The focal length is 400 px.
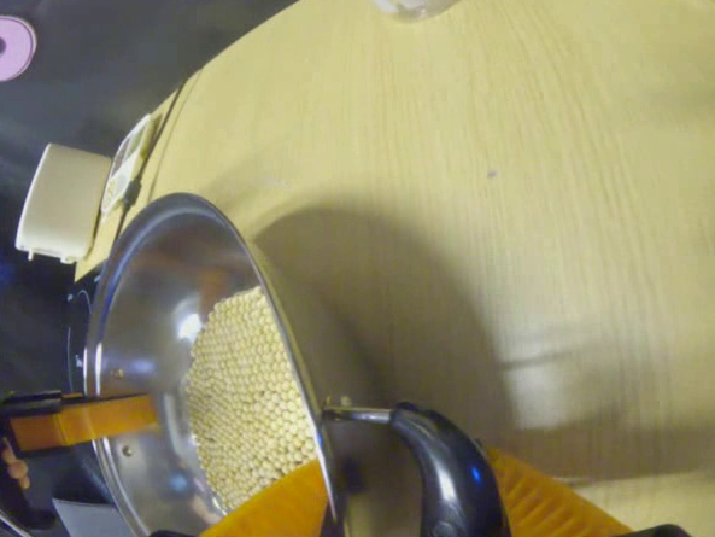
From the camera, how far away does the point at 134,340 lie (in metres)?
0.267

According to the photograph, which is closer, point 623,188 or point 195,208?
point 623,188

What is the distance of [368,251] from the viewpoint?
0.674 feet

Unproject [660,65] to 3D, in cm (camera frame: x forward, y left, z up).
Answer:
(12.2, -14.2, 12.0)

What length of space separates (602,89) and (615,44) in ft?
0.136

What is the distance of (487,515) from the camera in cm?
7.7

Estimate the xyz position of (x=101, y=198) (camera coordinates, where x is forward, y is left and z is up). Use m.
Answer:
(0.658, 0.529, 0.170)

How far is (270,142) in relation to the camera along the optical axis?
292 mm

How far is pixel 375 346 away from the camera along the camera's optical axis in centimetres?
19.0

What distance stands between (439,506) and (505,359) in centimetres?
8.2

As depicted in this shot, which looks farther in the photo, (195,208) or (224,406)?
(224,406)

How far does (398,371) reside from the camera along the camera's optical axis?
0.179 metres

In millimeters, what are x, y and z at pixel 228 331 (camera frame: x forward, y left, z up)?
(247, 87, -46)

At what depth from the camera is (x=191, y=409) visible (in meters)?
0.268

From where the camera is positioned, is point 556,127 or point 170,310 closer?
point 556,127

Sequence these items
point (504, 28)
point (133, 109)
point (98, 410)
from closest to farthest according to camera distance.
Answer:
1. point (504, 28)
2. point (98, 410)
3. point (133, 109)

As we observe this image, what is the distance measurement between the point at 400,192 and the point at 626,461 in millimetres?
180

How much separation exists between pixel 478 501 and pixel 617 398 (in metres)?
0.078

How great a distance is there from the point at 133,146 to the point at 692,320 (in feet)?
2.314

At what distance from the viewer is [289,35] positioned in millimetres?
337

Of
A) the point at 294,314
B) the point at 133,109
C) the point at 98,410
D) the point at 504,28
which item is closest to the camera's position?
the point at 294,314

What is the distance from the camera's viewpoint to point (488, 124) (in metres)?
0.176

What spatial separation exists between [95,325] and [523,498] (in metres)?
0.309
